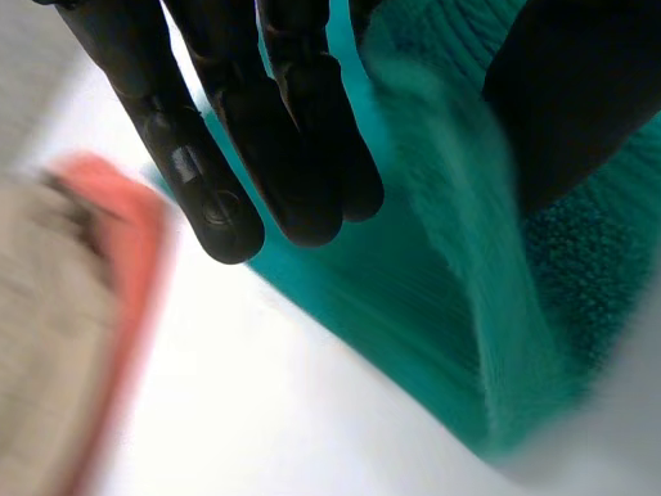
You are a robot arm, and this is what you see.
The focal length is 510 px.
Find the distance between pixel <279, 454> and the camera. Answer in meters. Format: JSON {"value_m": 0.193}
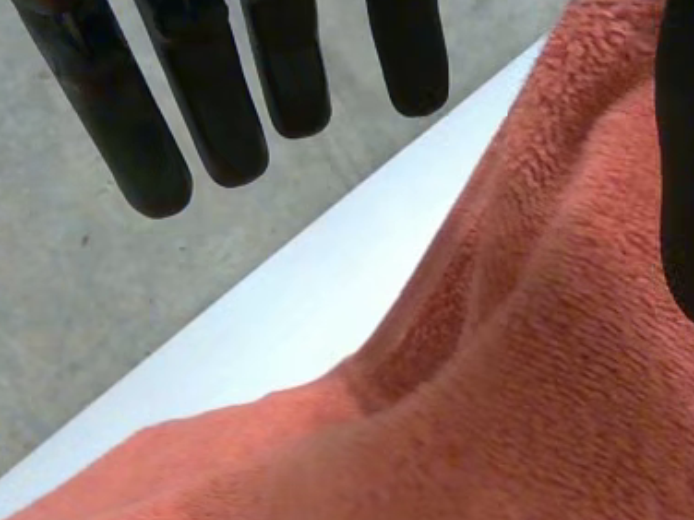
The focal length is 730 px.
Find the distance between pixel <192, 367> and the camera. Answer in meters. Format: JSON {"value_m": 0.493}
